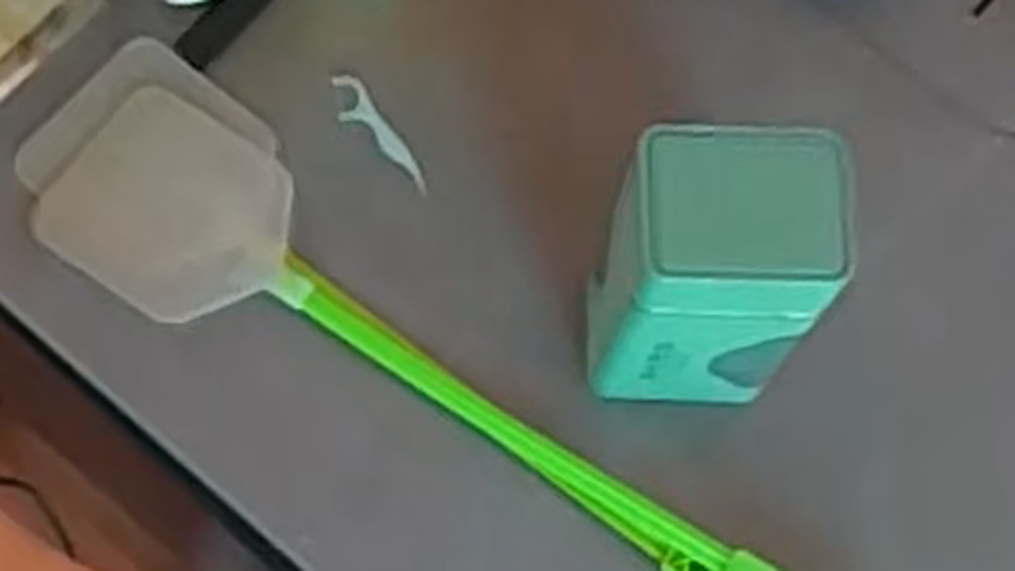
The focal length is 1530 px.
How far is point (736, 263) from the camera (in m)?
0.665
